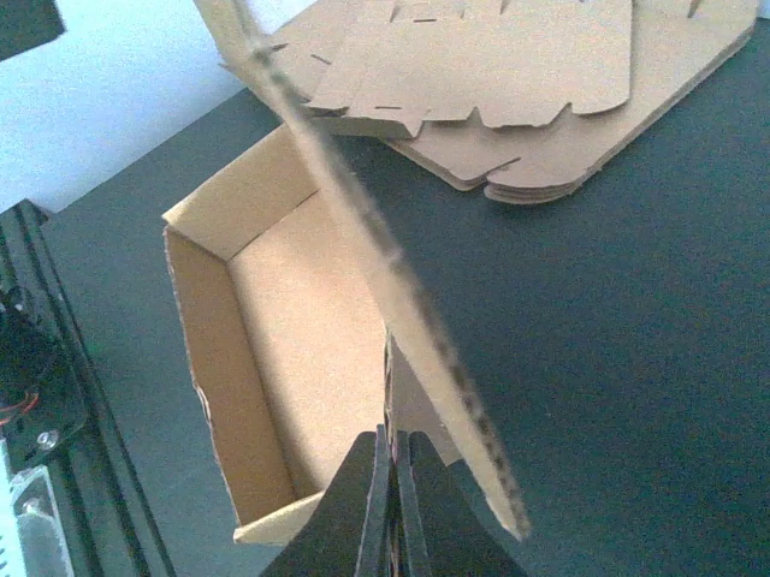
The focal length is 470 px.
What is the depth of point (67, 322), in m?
0.47
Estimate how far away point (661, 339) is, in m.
0.31
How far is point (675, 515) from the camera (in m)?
0.26
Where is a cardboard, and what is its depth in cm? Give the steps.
Position in the image: (426, 60)
Endpoints: (329, 68), (629, 68)
Size in the image = 629 − 329 = 300 px
Physical size ≈ 32.9 cm
Depth = focal length × physical size ÷ size in the image = 470 × 32.9 ÷ 300 = 51.5 cm
